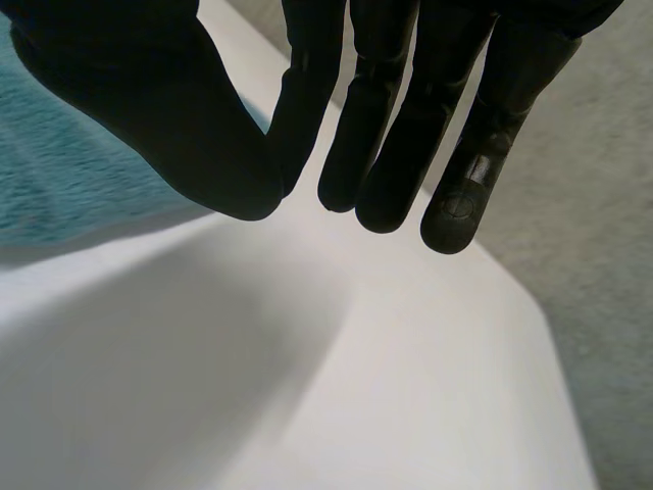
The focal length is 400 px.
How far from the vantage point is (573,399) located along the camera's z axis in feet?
2.259

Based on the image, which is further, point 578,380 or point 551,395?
point 578,380

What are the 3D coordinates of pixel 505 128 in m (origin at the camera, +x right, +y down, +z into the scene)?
(0.056, -0.035, 0.123)

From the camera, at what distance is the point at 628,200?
0.567 m

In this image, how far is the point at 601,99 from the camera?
1.769 feet

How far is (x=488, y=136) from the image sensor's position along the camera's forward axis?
0.122 metres

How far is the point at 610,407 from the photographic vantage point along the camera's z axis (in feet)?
2.200

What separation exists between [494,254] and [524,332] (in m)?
0.167

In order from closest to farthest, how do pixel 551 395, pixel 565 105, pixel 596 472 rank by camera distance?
pixel 551 395 → pixel 565 105 → pixel 596 472

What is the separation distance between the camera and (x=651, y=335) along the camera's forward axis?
0.613 metres

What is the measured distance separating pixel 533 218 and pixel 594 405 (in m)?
0.350

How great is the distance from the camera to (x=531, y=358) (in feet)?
1.553

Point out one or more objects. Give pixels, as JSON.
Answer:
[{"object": "towel", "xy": [61, 174]}]

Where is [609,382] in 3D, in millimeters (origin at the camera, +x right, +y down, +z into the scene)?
(474, 232, 658)

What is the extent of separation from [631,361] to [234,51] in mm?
769

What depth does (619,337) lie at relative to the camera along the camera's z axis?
2.067 ft

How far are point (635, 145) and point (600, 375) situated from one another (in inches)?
14.67

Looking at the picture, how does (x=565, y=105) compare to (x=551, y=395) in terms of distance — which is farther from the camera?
(x=565, y=105)
